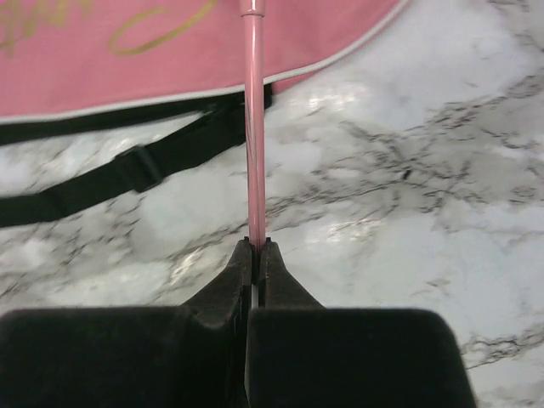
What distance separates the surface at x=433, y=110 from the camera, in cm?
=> 18.2 centimetres, roughly.
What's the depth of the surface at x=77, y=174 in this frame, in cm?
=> 18.4 centimetres from the camera.
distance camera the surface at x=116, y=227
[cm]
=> The depth is 19.1 centimetres.
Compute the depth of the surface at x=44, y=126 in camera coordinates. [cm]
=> About 16.3 centimetres from the camera.
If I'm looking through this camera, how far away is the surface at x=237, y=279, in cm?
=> About 9.9 centimetres.
